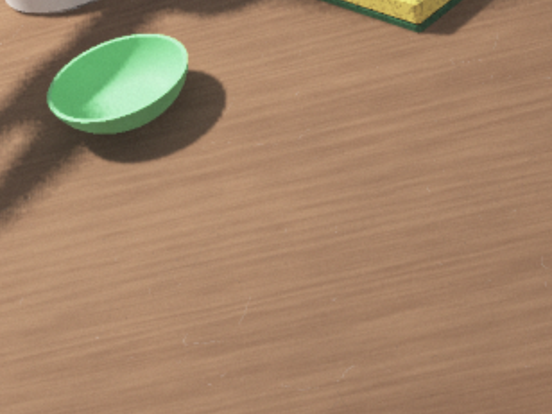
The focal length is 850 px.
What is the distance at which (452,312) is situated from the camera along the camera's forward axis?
1.264 feet

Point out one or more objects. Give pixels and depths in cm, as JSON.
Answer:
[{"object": "bowl", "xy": [119, 83], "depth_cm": 57.8}]

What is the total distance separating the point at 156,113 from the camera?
1.720 feet

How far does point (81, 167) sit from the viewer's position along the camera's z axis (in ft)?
1.728

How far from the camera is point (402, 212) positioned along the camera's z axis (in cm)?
43.7

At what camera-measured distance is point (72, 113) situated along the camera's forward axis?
55.1 centimetres

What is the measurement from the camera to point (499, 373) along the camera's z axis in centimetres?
35.8
